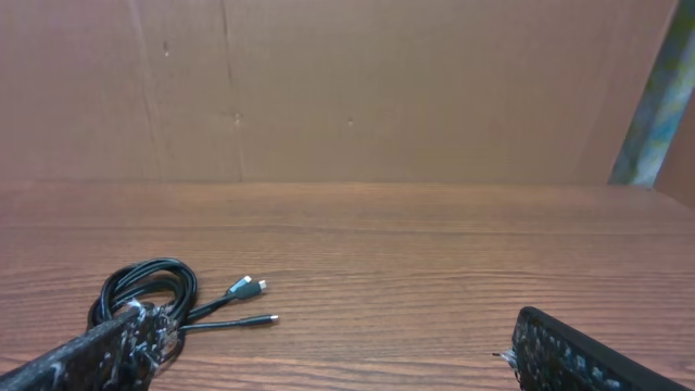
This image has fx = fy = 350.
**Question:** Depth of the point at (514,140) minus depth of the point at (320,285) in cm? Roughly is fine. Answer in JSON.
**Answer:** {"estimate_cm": 22}

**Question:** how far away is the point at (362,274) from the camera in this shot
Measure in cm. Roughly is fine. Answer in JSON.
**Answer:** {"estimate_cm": 41}

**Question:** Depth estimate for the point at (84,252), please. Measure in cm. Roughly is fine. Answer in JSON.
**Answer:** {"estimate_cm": 44}

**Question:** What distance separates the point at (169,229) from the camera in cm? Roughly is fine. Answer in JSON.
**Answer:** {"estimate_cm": 49}

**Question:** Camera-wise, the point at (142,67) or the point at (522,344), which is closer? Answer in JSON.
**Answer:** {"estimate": "point at (522,344)"}

